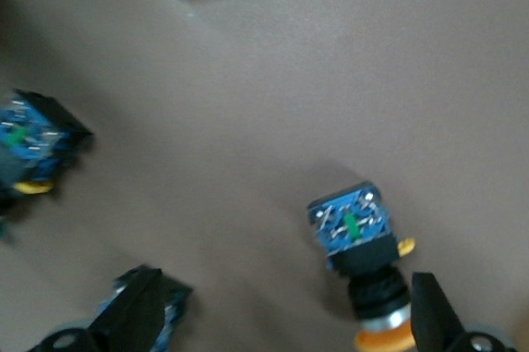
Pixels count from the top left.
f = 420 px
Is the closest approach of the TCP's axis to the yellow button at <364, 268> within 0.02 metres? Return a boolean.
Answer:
False
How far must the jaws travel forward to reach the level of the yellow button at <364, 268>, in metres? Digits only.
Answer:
0.029
